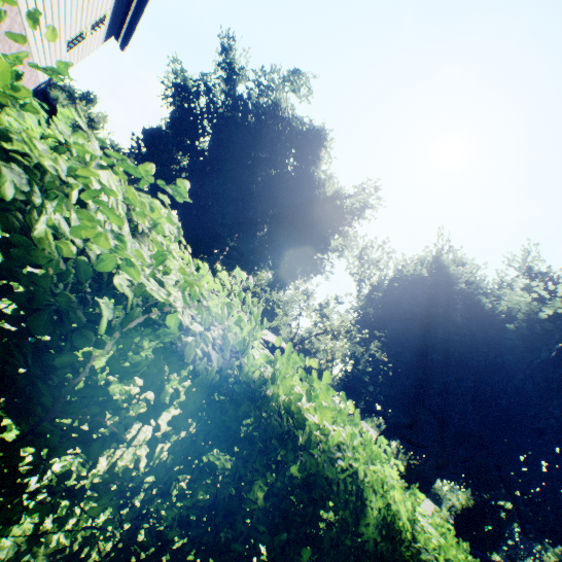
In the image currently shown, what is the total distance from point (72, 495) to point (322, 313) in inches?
2385

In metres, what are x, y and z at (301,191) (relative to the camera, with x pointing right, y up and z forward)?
(2.13, 9.91, 37.76)

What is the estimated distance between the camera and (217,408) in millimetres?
1353

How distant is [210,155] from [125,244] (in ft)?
136

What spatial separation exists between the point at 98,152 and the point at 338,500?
94.4 inches

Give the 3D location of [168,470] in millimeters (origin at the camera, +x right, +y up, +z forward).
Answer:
(-446, -749, 1235)

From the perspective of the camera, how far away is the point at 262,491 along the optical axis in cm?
190

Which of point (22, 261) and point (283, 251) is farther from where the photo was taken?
point (283, 251)

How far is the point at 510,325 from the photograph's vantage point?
21.0 meters

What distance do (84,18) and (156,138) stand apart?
97.2 ft

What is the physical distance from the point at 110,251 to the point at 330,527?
2480 mm

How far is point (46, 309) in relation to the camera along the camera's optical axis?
2.69ft

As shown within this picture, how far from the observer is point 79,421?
1258 mm

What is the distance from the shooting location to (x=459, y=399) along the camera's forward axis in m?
22.9

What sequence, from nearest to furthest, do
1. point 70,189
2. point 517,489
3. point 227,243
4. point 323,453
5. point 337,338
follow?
point 70,189
point 323,453
point 517,489
point 227,243
point 337,338

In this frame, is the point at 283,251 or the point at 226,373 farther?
the point at 283,251

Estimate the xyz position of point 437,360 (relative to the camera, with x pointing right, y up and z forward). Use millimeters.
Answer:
(11522, -5943, 24764)

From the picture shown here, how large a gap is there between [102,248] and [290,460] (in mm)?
1301

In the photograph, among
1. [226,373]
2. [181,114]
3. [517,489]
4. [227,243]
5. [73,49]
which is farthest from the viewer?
[227,243]

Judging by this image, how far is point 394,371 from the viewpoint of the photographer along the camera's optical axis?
85.9 ft

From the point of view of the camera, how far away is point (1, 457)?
90cm

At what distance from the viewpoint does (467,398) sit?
2283cm

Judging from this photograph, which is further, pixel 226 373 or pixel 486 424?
pixel 486 424
